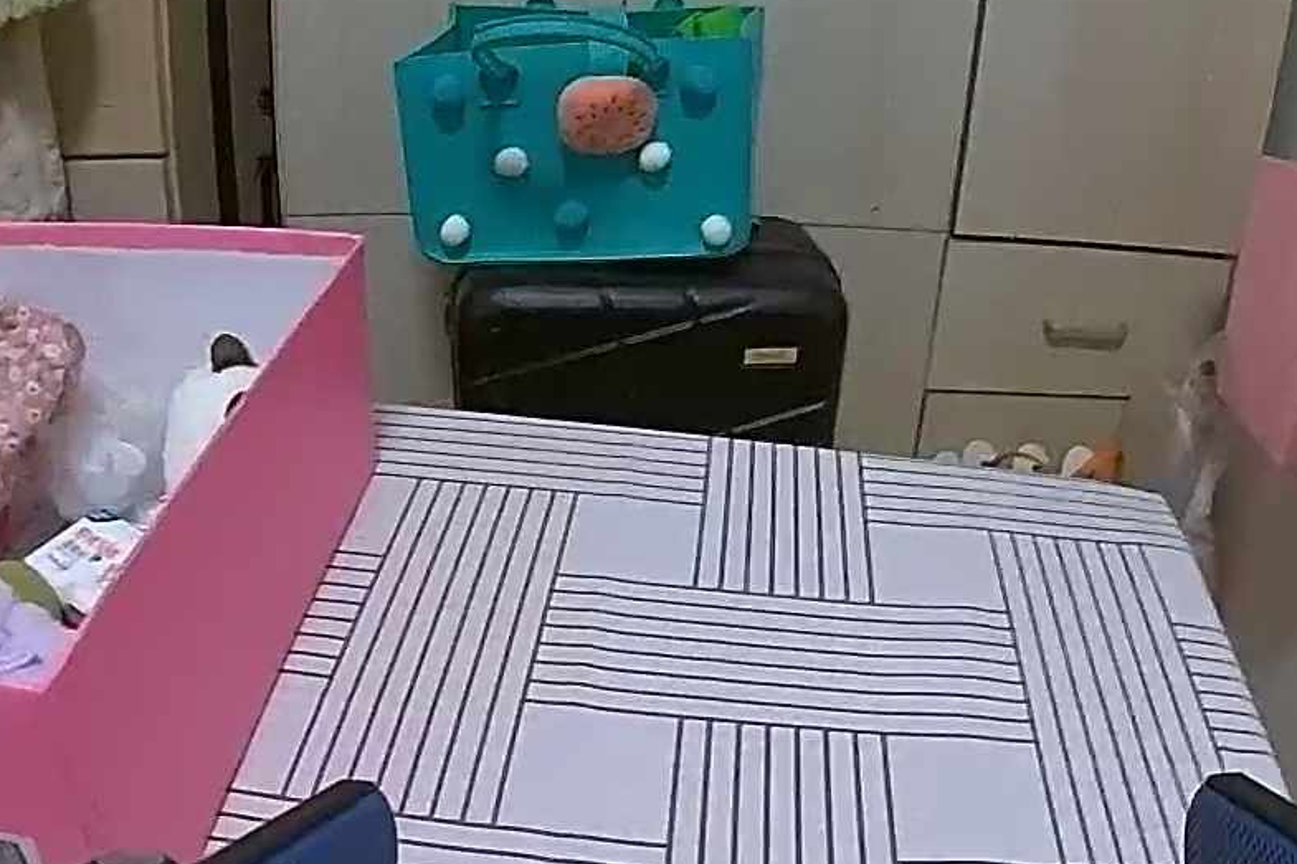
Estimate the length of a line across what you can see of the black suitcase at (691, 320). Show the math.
Physical size: about 34.1 cm
Opposite edges: (450, 297), (847, 336)
Apparent size = sqrt((847 - 450)^2 + (336 - 297)^2) = 399 px
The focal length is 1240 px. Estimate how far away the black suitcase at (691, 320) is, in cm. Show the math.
Distance = focal length * physical size / apparent size = 1240 * 34.1 / 399 = 106.0 cm
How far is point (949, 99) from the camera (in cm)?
116.2
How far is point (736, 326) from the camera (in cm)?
103.4
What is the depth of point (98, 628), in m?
0.258
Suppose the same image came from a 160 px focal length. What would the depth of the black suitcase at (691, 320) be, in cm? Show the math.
Distance = focal length * physical size / apparent size = 160 * 34.1 / 399 = 13.7 cm
